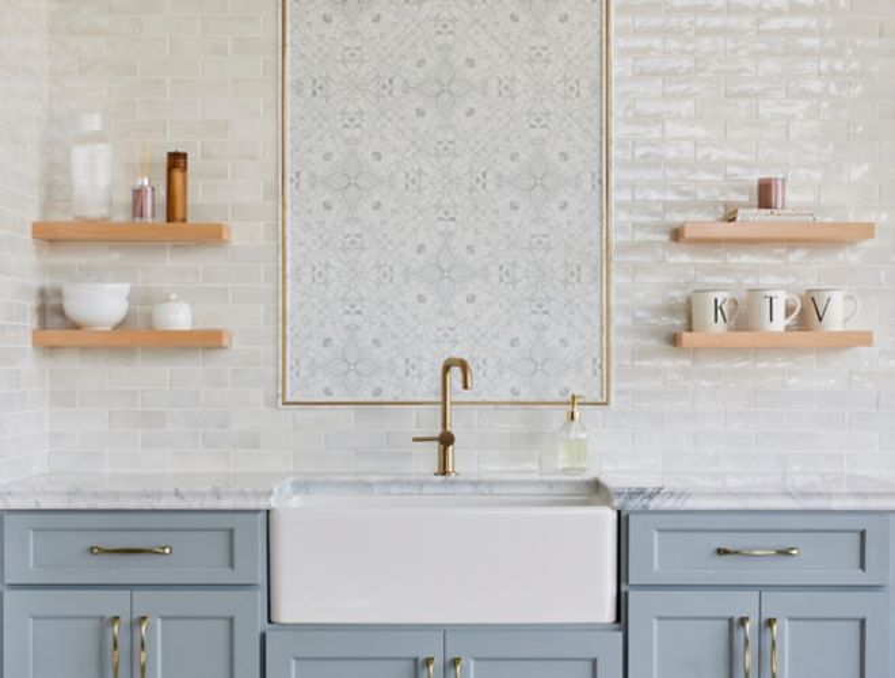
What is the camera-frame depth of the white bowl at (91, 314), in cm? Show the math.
Edges: (62, 309), (128, 309)
Actual size parallel to the image plane ≈ 21.6 cm
Size in pixels = 128 − 62 = 66 px
Focal length ≈ 970 px
Distance from the camera = focal length × actual size / size in pixels = 970 × 21.6 / 66 = 317.5 cm
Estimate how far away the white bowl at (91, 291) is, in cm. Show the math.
Edges: (61, 290), (130, 290)
Actual size parallel to the image plane ≈ 22.8 cm
Size in pixels = 130 − 61 = 69 px
Distance from the camera = focal length × actual size / size in pixels = 970 × 22.8 / 69 = 320.5 cm
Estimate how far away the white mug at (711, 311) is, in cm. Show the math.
Edges: (689, 306), (739, 306)
Actual size parallel to the image plane ≈ 16.6 cm
Size in pixels = 739 − 689 = 50 px
Distance from the camera = focal length × actual size / size in pixels = 970 × 16.6 / 50 = 322.0 cm
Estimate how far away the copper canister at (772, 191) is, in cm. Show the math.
Edges: (771, 177), (771, 210)
Actual size parallel to the image plane ≈ 11.0 cm
Size in pixels = 210 − 177 = 33 px
Distance from the camera = focal length × actual size / size in pixels = 970 × 11.0 / 33 = 323.3 cm
